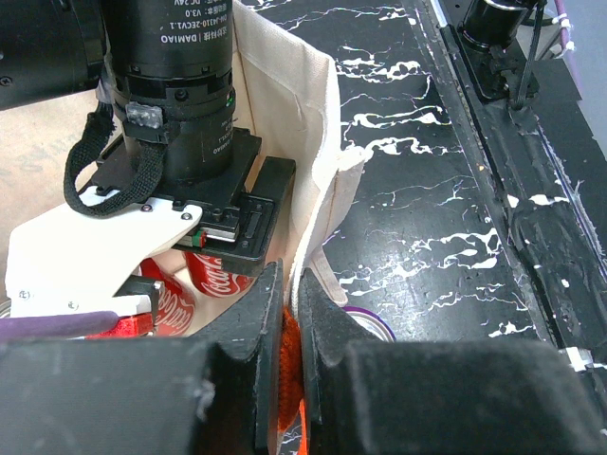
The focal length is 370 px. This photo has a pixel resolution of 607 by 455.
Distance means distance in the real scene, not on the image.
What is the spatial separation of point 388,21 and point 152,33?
17.35 inches

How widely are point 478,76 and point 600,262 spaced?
247 mm

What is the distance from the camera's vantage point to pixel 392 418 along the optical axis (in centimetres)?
3.0

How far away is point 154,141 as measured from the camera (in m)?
0.17

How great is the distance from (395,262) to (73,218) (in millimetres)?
289

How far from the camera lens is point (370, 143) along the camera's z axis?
42.2 centimetres

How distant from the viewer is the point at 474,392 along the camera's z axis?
0.101 feet

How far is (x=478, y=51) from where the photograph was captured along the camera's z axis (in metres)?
0.46

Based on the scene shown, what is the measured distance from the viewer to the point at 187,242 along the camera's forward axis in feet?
0.61

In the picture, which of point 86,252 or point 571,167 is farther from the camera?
point 571,167

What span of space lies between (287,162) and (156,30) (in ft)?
0.32

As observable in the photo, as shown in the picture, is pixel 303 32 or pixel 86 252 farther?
pixel 303 32

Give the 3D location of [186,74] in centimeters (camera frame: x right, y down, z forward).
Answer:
(-4.5, -6.4, 15.1)

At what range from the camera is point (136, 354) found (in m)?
0.03

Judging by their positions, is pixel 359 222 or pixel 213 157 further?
pixel 359 222

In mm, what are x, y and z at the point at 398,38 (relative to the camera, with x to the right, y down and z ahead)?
(132, -248, 476)

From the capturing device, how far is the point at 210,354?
0.119 feet
